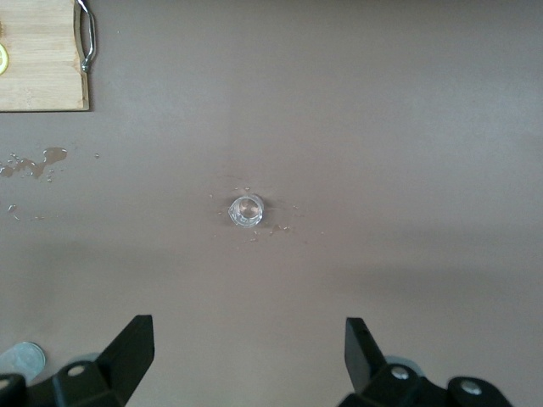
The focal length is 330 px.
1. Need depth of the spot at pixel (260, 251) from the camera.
about 0.571 m
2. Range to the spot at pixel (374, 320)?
about 0.577 m
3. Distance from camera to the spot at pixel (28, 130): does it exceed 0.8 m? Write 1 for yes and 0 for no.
0
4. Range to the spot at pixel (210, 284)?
about 0.586 m
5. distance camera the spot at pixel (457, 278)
about 0.556 m
